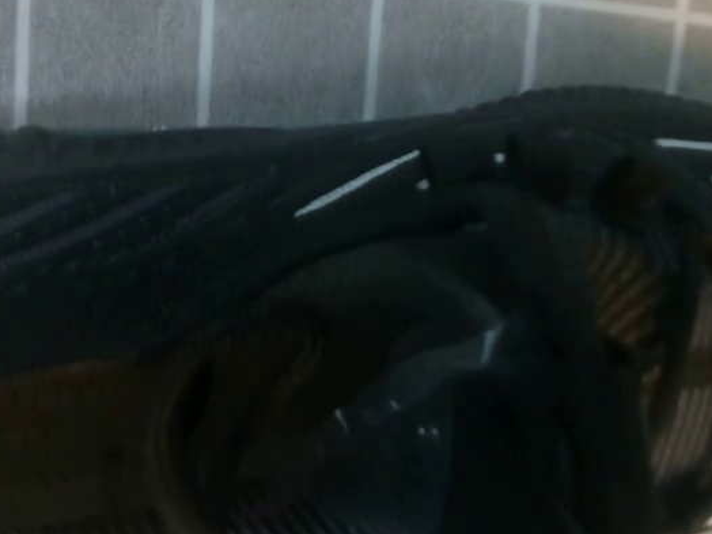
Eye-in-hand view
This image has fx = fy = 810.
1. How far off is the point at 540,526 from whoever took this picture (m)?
0.078 m
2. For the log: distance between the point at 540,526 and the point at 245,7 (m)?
0.145 m
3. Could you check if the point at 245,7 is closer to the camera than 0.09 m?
No
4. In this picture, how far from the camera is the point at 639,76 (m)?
0.213 m
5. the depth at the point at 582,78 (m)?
0.210 m
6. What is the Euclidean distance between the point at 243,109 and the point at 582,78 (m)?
0.086 m
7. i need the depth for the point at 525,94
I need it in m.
0.202 m
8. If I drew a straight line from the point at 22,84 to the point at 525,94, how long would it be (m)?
0.116 m
